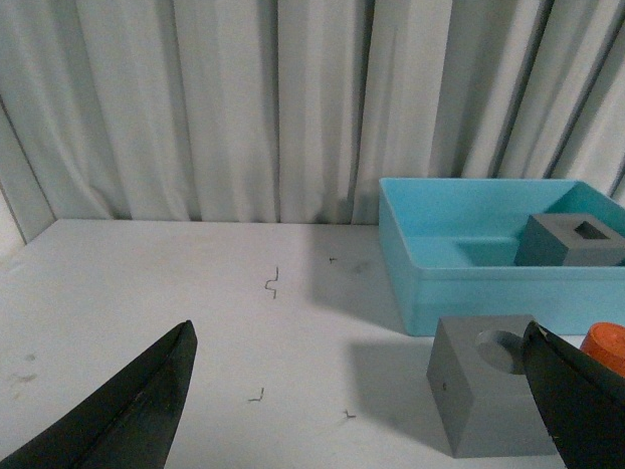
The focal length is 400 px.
Compute the depth of the point at (34,134) in camera coordinates. Answer in a sentence.
The camera is 59.3 centimetres from the point at (34,134).

Compute the depth of the point at (385,46) in camera coordinates. Answer in a sentence.
The camera is 52.0 centimetres from the point at (385,46).

Compute the depth of the point at (240,263) in camera coordinates. Answer in a sentence.
The camera is 58.3 centimetres from the point at (240,263).

Compute the depth of the point at (188,287) in camera coordinates. Answer in a sentence.
The camera is 53.5 centimetres from the point at (188,287).

Compute the depth of the point at (274,294) in camera coordinates. Answer in a sentence.
The camera is 52.4 centimetres from the point at (274,294).

Compute the depth of the point at (167,274) in camera coordinates. Answer in a sentence.
The camera is 55.7 centimetres from the point at (167,274).

Measure the point at (274,294) to the point at (385,46), straight line. Tell me briefly.
Estimated: 35.2 centimetres.

